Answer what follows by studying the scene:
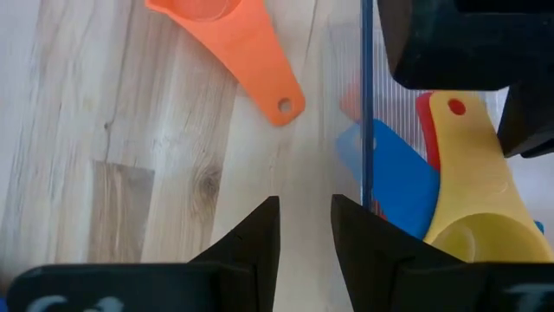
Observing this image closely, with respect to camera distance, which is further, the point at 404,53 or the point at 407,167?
the point at 407,167

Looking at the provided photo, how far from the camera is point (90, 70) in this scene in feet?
0.595

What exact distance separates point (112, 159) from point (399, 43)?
0.184 m

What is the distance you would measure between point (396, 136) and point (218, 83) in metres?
0.118

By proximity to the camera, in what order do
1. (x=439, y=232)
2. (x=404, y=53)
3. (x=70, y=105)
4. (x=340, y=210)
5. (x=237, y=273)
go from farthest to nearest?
(x=70, y=105) > (x=439, y=232) > (x=340, y=210) > (x=404, y=53) > (x=237, y=273)

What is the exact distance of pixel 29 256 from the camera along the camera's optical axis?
0.179 metres

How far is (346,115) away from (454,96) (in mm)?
69

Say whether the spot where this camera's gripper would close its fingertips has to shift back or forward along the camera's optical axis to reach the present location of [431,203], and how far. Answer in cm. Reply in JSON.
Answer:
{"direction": "forward", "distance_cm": 3.0}

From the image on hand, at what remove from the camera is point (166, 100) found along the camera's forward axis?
0.613ft

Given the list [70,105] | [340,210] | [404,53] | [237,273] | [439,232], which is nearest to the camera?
[237,273]

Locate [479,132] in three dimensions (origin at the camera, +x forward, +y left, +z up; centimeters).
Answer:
(14.4, -10.4, 1.4)

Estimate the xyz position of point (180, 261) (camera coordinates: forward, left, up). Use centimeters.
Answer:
(18.9, 6.7, -6.9)

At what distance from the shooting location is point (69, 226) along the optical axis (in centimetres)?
18.1

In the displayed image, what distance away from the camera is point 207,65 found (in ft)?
0.621

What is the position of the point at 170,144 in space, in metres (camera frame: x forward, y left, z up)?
(0.187, 0.073, 0.010)

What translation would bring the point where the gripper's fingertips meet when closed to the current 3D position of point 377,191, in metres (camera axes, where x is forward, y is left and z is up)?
(0.032, -0.040, 0.003)

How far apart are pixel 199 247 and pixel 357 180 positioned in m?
0.119

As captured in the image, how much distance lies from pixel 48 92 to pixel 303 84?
0.167 meters

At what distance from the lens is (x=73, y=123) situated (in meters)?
0.181

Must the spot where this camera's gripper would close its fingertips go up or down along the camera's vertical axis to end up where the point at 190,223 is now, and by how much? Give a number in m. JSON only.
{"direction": "down", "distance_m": 0.024}

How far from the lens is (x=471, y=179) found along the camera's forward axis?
0.140 m

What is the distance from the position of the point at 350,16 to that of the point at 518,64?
6.17 inches

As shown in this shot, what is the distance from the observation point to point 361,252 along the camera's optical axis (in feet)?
0.249

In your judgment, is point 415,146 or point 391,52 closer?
point 391,52

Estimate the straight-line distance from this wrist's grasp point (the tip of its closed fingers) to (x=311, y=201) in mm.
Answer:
90

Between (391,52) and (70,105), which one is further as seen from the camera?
(70,105)

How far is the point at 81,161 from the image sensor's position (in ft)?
0.596
